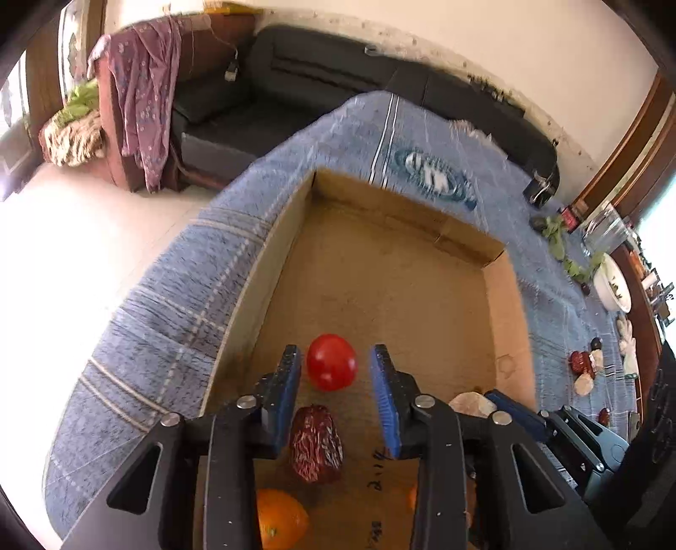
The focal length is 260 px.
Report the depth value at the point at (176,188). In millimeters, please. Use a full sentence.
Looking through the camera, the point at (176,188) is about 1094 mm away.
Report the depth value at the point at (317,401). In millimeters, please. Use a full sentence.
The camera is separated from the point at (317,401) by 139 mm.
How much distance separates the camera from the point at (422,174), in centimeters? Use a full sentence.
From where the picture was taken, the point at (422,174) is about 32.1 cm away.
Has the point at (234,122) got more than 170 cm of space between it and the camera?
No
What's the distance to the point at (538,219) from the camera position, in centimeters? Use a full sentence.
The point at (538,219) lies at roughly 35.2 cm from the camera.
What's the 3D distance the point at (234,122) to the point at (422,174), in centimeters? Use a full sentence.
The 3D distance between the point at (234,122) and the point at (422,174) comes to 102.9 cm.
